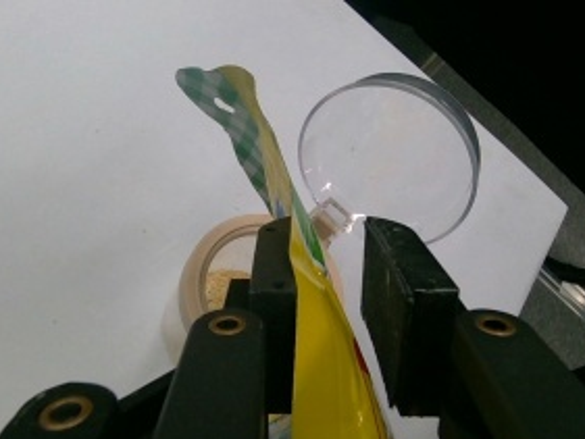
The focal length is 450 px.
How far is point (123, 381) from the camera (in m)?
0.26
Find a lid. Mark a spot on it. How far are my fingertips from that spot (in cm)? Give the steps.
Where the fingertips would meet: pixel (327, 257), depth: about 11.2 cm
Lid: pixel (392, 152), depth: about 19.5 cm
Forward = object depth - fingertip depth = 19.5 - 11.2 = 8.3 cm
Right of the fingertips: about 3.5 cm
Down from the fingertips: about -4.4 cm
Straight-line distance = sqrt(forward^2 + right^2 + down^2) = sqrt(8.3^2 + 3.5^2 + (-4.4)^2) = 10.0 cm
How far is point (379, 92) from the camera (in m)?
0.18
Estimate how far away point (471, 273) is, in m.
0.38
